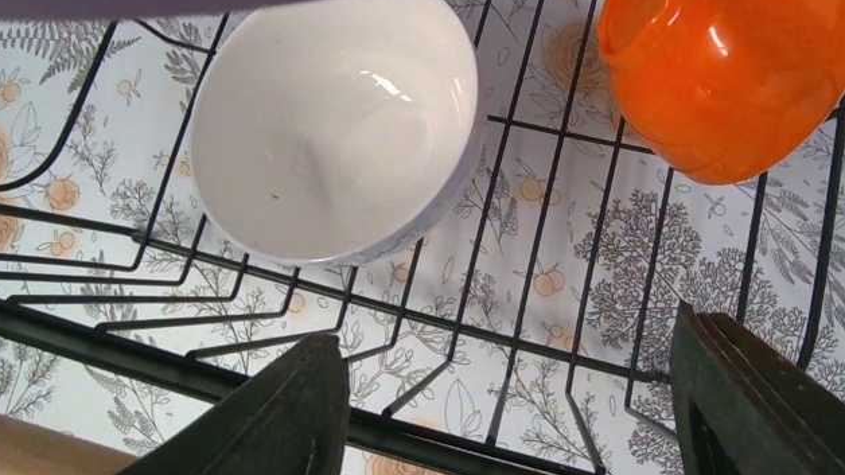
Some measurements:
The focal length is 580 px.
[request] How far to the side of the end effector does the white bowl at (338, 117) lie? Roughly is fine.
[reply] left by 0.08 meters
[request] Tell me the along-axis distance from the gripper's tips to the orange bowl at (742, 6). Roughly is fine.
[reply] 0.12 meters
[request] Is the orange bowl at (742, 6) left or right of the robot hand?
[reply] right
